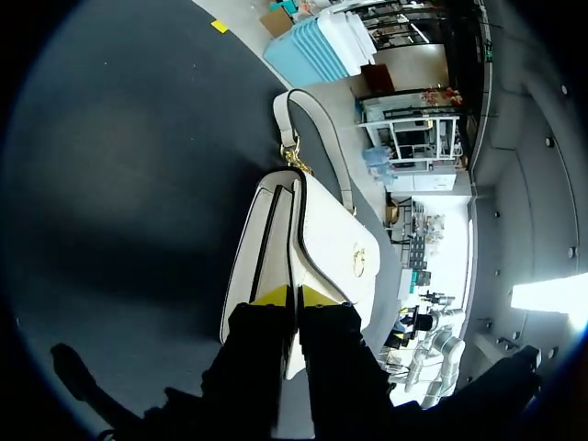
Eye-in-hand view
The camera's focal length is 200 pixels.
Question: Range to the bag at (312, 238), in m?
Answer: roughly 0.12 m

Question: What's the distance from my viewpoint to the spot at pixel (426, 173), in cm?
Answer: roughly 362 cm

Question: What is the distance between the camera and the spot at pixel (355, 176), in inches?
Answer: roughly 110 in

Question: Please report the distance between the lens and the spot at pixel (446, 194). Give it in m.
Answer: roughly 3.97 m

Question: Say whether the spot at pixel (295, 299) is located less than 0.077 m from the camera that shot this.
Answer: no

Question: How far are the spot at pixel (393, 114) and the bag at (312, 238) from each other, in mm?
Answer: roughly 3605 mm

